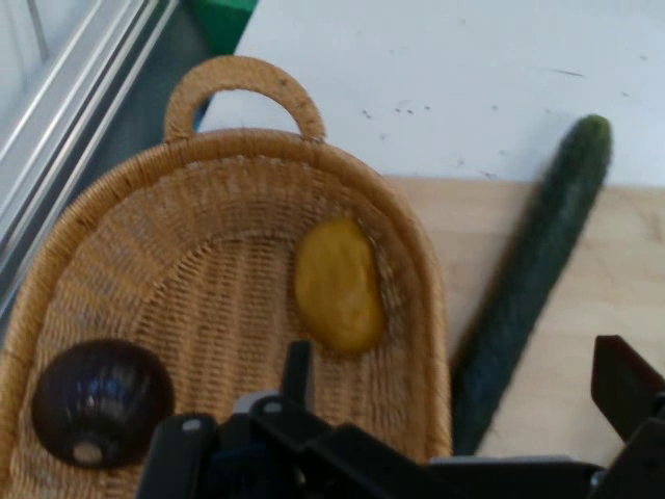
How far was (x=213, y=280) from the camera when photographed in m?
0.462

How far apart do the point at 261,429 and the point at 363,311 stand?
271mm

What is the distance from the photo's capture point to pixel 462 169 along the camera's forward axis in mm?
515

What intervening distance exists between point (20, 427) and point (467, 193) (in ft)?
1.134

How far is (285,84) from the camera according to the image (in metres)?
0.399

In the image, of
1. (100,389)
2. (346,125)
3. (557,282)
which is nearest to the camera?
(100,389)

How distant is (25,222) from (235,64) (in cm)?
27.1

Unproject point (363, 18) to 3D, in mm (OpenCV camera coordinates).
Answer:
(28, -220, 601)

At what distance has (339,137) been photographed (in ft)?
1.776

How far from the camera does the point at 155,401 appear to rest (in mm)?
372

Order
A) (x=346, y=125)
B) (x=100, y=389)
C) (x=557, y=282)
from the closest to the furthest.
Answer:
(x=100, y=389)
(x=557, y=282)
(x=346, y=125)

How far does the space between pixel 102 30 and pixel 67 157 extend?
14.4 cm

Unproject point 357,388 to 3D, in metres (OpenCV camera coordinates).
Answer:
(0.016, 0.090, 0.407)

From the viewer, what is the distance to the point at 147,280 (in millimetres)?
462

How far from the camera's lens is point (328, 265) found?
40.4 centimetres

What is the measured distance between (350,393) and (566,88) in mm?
324

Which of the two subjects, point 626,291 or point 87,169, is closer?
point 626,291

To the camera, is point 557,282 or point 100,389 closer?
point 100,389

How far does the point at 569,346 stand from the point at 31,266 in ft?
1.177

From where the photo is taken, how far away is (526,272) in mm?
415

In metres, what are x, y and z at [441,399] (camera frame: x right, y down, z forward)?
(0.059, 0.083, 0.346)

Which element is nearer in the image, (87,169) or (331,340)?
(331,340)

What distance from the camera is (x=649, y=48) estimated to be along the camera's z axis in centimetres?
54.7
